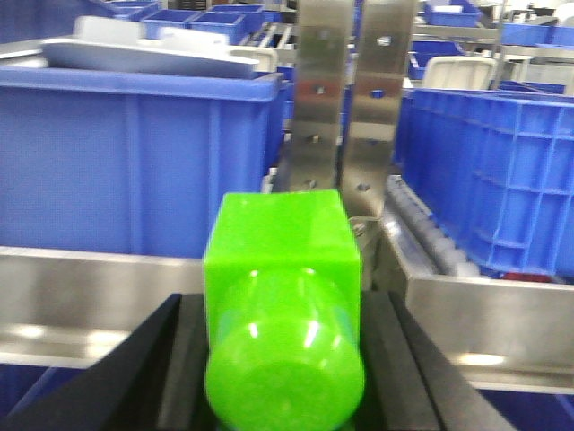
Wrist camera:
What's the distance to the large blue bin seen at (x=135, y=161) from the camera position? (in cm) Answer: approximately 35.3 centimetres
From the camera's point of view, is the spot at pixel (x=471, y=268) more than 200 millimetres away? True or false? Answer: true
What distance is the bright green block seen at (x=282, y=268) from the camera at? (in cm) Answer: approximately 8.9 centimetres
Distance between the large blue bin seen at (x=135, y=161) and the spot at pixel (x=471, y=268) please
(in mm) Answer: approximately 326 millimetres
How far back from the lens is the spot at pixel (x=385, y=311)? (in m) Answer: approximately 0.100 metres
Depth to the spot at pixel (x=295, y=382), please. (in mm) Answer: approximately 78 millimetres
